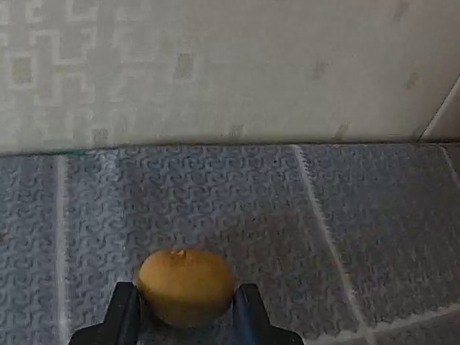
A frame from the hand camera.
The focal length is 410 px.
<question>Tell me how wide the small round yellow fruit at [185, 286] is. In inches, please. Return JSON.</question>
<answer>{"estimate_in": 1.1}</answer>
<question>What is the distance between the camera and the small round yellow fruit at [185, 286]? In inches, please. Return JSON.</question>
<answer>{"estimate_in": 4.6}</answer>
